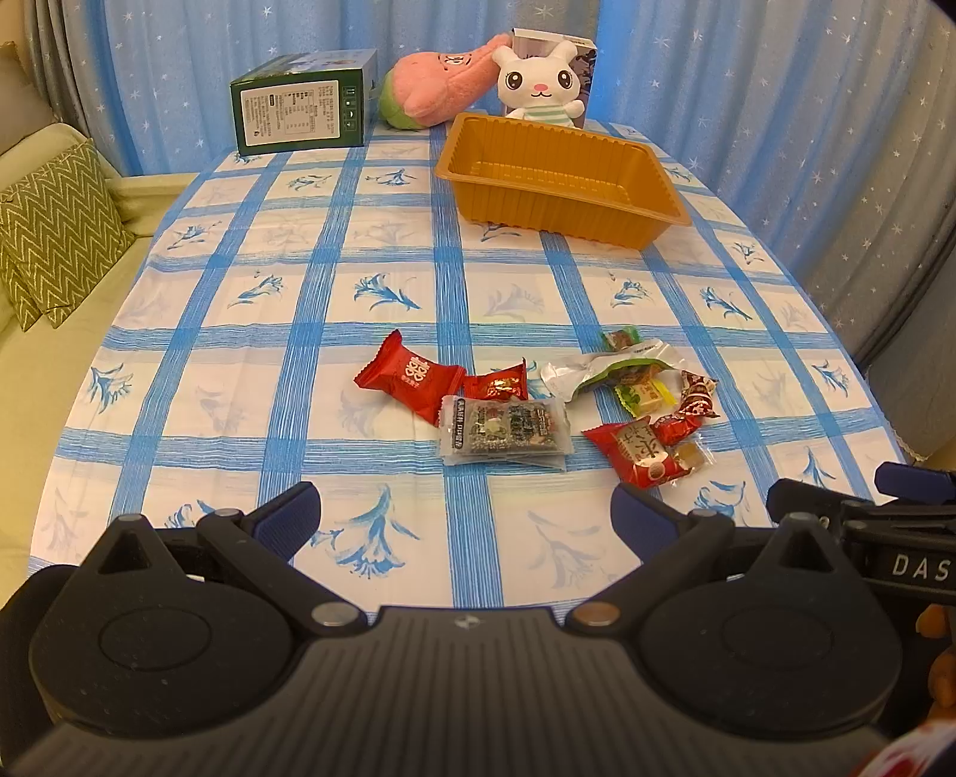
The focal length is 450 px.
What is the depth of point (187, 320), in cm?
34.3
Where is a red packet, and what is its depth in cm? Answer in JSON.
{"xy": [416, 381], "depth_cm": 29.3}
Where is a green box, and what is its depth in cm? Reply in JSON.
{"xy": [297, 101], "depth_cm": 51.9}
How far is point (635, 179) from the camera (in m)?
0.53
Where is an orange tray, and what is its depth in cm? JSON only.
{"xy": [512, 171], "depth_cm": 55.3}
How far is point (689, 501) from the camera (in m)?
0.27
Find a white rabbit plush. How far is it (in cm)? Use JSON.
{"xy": [539, 87], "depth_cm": 53.3}
